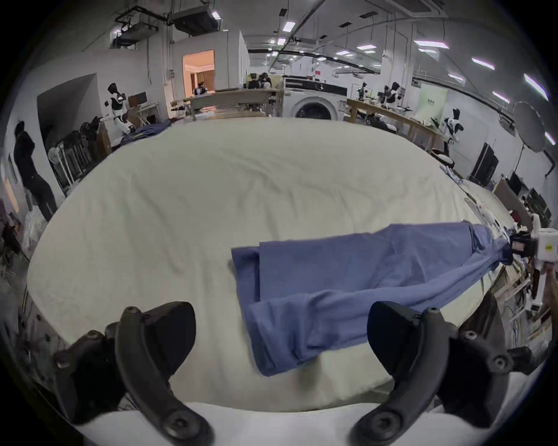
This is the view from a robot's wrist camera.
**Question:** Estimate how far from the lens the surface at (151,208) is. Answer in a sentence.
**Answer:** That's 23.9 centimeters.

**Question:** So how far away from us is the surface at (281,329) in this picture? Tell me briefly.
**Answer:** Somewhere near 12.4 centimeters.

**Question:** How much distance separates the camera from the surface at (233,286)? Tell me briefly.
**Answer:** Maybe 16.3 centimeters.

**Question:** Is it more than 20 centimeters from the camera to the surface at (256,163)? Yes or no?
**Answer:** yes

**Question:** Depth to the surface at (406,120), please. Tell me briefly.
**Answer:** 124.6 centimeters, roughly.

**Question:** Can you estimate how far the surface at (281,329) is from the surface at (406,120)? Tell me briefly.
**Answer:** Around 219.4 centimeters.

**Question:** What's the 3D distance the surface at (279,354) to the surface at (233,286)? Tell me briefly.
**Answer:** Roughly 8.3 centimeters.

